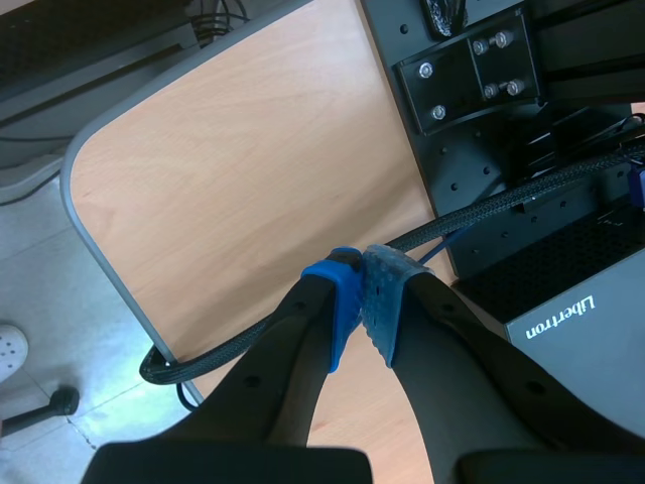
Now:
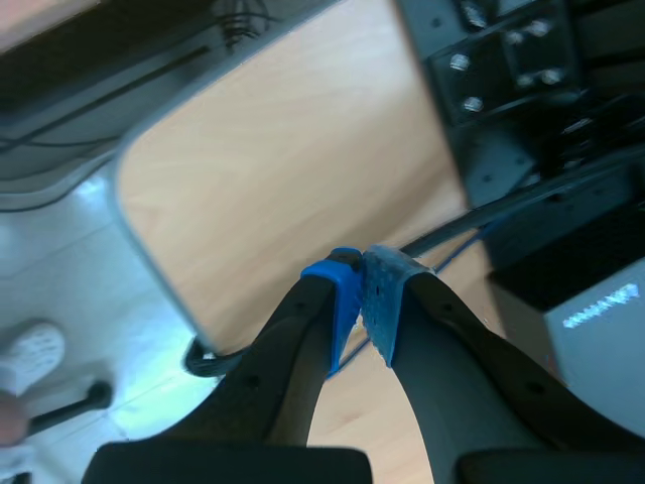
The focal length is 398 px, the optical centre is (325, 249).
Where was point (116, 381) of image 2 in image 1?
[82, 387]
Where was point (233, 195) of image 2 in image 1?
[193, 197]
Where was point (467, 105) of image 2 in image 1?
[433, 113]
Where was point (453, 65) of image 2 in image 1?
[420, 72]
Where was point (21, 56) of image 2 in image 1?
out of view
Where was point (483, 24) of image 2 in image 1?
[448, 33]
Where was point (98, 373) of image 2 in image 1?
[63, 378]
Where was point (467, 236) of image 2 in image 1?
[434, 244]
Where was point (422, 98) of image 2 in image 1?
[389, 104]
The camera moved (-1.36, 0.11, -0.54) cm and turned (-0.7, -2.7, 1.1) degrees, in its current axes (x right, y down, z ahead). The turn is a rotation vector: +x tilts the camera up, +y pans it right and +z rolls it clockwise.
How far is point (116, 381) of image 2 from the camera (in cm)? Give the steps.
Match in image 1: (82, 387)
Lens distortion: small
With the camera's turn undone = (82, 387) rotated by (0.7, 2.7, -1.1) degrees = (111, 382)
Parallax in x = 111 - 116 = -5 px, too small to triangulate
Depth by eye ≈ 111.6 cm
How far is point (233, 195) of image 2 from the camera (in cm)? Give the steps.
Match in image 1: (193, 197)
Lens distortion: small
With the camera's turn undone = (193, 197) rotated by (0.7, 2.7, -1.1) degrees = (212, 195)
Parallax in x = 212 - 233 = -21 px
Pixels from centre = 212 - 325 = -113 px
Depth = (focal length × move right - pixels from centre × move ahead) / parallax = (398 × (-1.36) - (-113) × (-0.54)) / (-21) = (-541.28 - 61.02) / (-21) = -602.3 / (-21) = 28.7 cm
